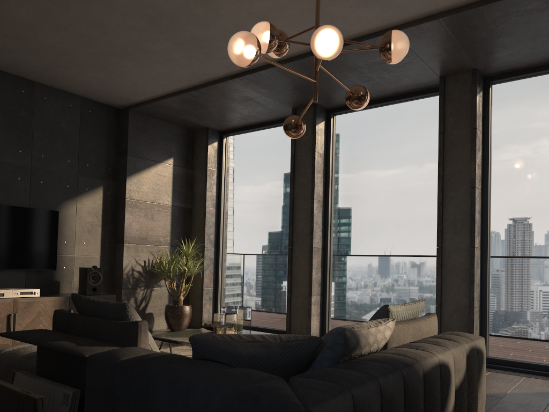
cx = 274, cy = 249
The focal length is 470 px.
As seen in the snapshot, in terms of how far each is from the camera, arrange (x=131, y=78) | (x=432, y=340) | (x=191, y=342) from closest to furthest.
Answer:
(x=191, y=342), (x=432, y=340), (x=131, y=78)

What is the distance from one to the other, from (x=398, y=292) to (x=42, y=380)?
13.3ft

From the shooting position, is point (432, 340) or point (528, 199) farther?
point (528, 199)

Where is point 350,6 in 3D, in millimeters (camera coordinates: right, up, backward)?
(613, 1945, -3796)

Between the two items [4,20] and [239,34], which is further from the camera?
[4,20]

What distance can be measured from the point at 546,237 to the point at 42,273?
218 inches

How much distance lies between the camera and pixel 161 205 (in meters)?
6.82

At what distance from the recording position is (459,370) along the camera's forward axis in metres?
2.37

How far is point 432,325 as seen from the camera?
2.87 meters

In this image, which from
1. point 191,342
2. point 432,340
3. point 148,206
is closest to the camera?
point 191,342

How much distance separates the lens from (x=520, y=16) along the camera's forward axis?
3.79 meters

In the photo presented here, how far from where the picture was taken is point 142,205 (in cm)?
656

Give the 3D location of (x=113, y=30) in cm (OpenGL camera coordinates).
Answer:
(-146, 198, -430)

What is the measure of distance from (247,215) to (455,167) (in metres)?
3.07

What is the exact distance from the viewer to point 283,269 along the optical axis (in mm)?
6509

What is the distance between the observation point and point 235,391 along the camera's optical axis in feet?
4.85

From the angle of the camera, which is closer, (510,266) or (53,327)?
(53,327)

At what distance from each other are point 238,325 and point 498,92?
11.8 feet

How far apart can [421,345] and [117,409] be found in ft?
4.64

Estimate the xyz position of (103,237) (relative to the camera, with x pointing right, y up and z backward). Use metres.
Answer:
(-2.27, 0.16, -6.30)

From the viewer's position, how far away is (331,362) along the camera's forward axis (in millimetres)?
1895

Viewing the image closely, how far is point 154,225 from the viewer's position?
6.71 meters

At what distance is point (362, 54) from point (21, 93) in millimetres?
3865
